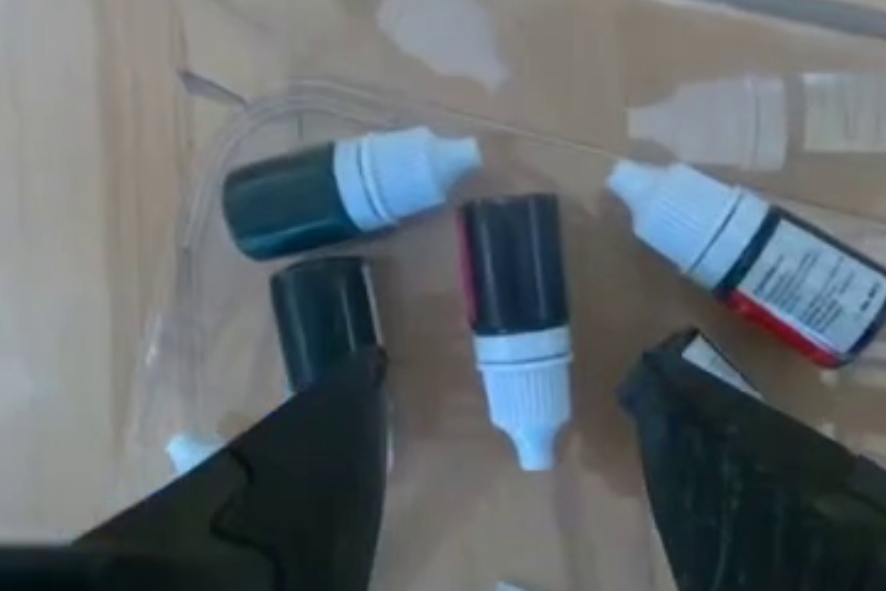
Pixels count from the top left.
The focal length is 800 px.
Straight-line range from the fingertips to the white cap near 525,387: 3cm.
